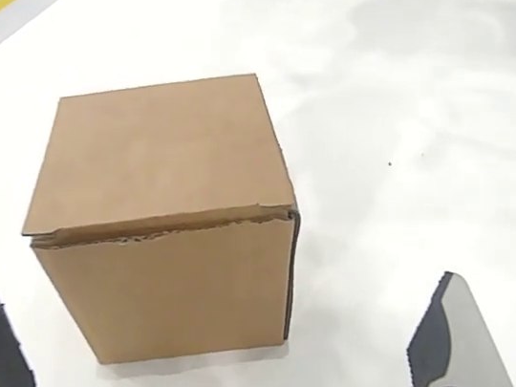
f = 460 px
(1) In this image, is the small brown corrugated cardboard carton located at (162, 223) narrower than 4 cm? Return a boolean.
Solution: false
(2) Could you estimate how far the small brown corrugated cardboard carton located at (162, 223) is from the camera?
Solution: roughly 14.2 cm
